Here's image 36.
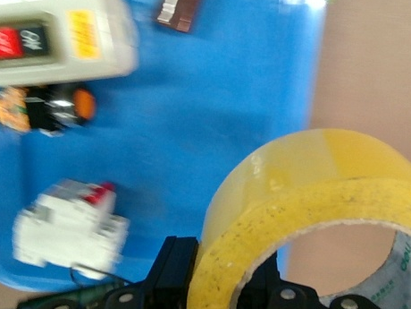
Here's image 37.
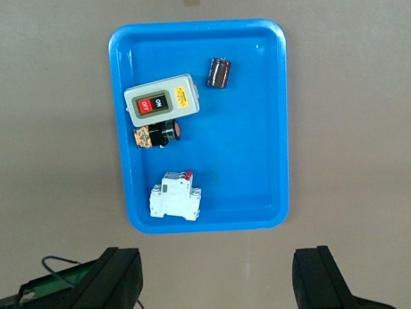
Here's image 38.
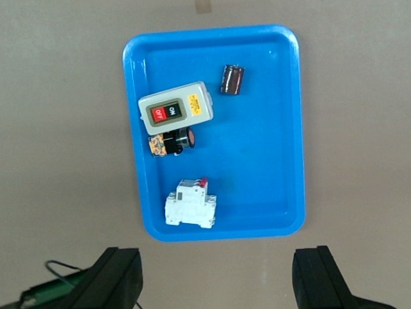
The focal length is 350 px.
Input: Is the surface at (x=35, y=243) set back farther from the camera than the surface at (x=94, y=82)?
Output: yes
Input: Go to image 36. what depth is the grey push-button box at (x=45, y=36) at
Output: around 9.1 inches
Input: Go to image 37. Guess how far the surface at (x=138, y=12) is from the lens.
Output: around 20.7 inches
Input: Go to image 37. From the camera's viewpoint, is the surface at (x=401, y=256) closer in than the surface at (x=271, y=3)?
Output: no
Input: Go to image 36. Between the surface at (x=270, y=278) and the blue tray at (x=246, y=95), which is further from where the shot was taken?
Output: the blue tray at (x=246, y=95)
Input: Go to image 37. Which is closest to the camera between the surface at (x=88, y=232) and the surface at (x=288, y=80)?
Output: the surface at (x=288, y=80)
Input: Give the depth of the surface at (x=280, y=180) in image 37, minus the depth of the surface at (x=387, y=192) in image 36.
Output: 18.1 inches
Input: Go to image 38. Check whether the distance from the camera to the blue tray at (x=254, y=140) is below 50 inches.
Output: yes
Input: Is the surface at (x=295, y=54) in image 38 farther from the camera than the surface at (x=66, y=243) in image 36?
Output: yes
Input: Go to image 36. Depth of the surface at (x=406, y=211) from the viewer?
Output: around 3.8 inches
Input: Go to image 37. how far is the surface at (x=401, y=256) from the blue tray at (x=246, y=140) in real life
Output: around 14.1 inches
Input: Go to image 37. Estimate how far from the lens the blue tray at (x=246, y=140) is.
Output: around 22.4 inches
